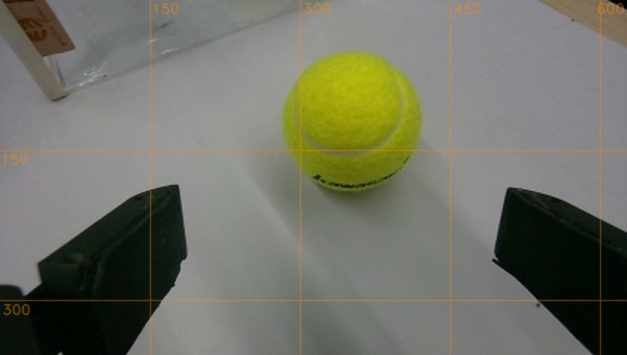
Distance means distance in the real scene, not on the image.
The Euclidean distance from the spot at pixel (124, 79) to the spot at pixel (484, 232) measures 24 cm.
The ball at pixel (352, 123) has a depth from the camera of 13 cm.
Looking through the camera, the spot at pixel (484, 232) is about 17 cm away.
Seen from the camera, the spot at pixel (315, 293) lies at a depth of 15 cm.
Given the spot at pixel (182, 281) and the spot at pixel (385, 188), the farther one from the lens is the spot at pixel (385, 188).
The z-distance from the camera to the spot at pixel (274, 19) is 25 cm.
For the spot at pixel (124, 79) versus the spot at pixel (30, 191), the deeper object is the spot at pixel (124, 79).
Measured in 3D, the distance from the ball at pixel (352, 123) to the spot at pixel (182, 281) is 11 cm.
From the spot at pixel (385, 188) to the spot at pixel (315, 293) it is 7 cm.
